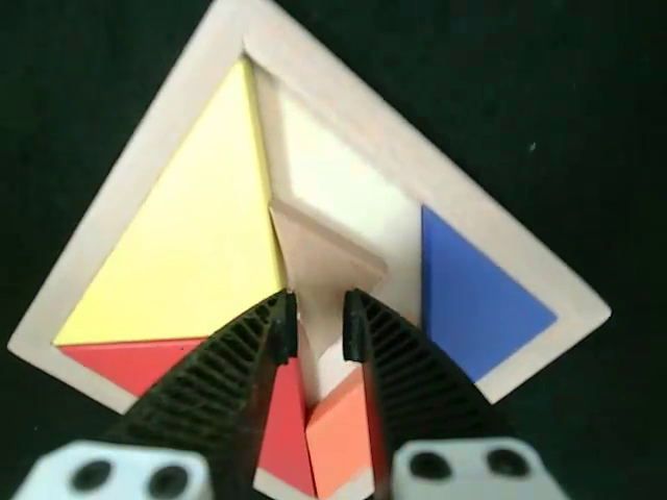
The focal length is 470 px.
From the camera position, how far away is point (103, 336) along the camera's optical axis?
0.467ft

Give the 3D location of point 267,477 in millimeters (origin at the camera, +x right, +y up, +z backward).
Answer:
(-21, -83, -168)

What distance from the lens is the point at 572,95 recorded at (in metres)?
0.11

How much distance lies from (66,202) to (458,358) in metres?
0.12

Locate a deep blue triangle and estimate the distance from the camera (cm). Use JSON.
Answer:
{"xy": [464, 302], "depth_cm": 13.1}

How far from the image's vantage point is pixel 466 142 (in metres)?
0.11

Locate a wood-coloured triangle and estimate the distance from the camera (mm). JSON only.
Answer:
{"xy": [323, 255], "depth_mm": 130}

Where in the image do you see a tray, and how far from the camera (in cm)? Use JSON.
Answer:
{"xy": [344, 117], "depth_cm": 11.0}

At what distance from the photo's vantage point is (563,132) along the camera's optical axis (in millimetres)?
111

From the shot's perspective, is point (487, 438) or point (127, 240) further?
point (127, 240)

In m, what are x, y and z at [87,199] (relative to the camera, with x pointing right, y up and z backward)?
(-0.061, 0.011, -0.121)

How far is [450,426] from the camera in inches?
3.35

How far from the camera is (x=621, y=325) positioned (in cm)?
13.7

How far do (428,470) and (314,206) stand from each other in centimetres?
6.9

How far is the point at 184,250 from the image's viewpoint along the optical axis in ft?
0.42

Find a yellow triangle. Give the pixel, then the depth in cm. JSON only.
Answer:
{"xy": [193, 250], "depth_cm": 12.9}

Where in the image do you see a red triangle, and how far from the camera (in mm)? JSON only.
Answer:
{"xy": [136, 365], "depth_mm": 147}

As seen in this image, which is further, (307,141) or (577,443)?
(577,443)

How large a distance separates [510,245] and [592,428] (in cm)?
8.1

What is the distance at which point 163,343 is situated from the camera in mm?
143

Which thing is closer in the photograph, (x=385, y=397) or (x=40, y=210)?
(x=385, y=397)

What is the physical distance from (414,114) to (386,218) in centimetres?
2.8
